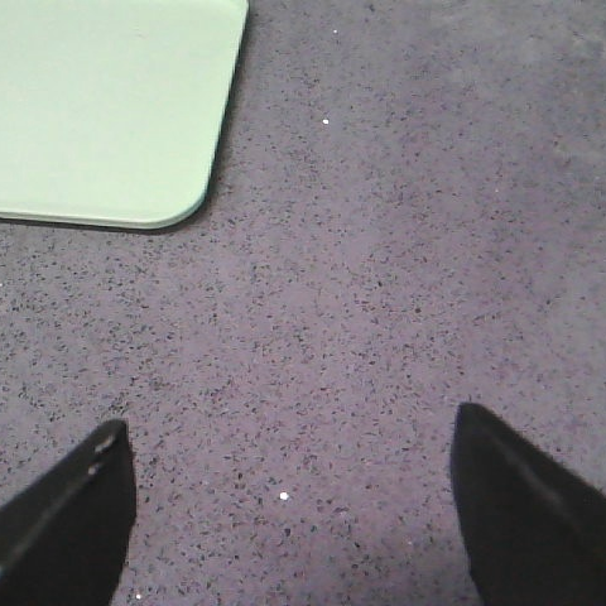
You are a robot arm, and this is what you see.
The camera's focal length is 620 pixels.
(1) The green tray at (44, 110) closer than 7 inches to the fingertips? (Y/N)
Solution: N.
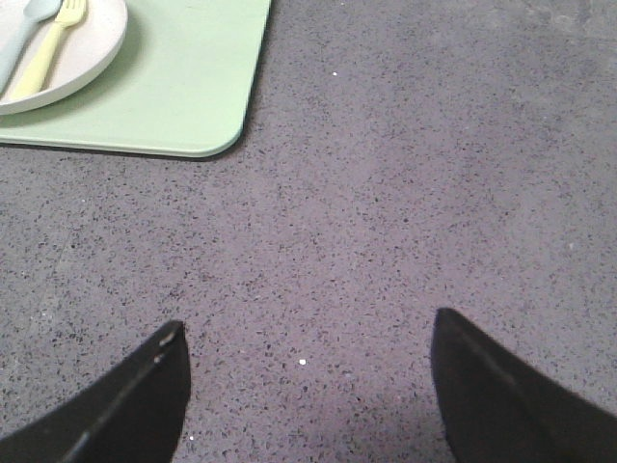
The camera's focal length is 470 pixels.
(2) The plate at (91, 43) closer than 30 inches to the fingertips? (Y/N)
Solution: Y.
